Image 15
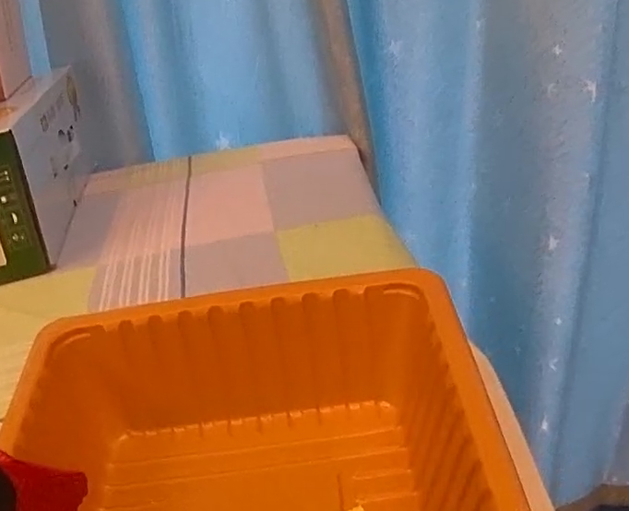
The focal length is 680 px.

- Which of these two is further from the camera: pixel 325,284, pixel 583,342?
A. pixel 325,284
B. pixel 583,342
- B
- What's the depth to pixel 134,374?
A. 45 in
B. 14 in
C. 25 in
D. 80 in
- B
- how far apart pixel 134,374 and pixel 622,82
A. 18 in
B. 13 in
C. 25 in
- C
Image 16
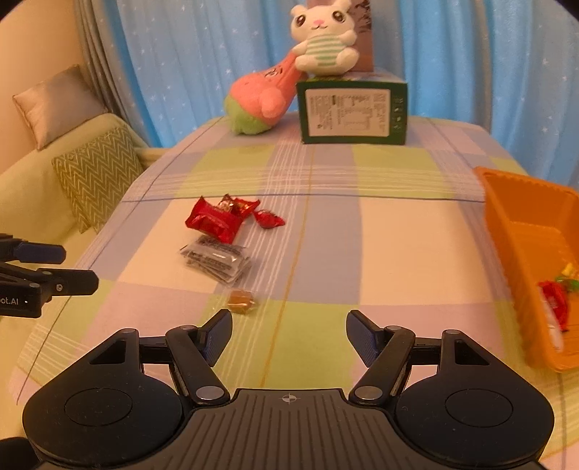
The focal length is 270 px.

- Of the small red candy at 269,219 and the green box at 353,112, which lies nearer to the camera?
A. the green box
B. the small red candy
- B
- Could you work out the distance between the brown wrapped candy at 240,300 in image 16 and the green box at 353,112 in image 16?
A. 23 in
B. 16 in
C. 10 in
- B
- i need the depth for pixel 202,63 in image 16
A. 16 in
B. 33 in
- B
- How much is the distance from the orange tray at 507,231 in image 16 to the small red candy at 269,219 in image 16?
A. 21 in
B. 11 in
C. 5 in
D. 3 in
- B
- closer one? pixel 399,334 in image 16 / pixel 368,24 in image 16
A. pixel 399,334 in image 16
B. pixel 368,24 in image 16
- A
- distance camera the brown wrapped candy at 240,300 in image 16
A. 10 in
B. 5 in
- A
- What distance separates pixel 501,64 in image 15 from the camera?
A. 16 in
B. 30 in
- B
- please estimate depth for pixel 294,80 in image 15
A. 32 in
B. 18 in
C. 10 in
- A
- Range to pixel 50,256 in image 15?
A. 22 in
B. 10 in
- A
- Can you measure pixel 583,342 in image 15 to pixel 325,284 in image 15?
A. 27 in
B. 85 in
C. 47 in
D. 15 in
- A
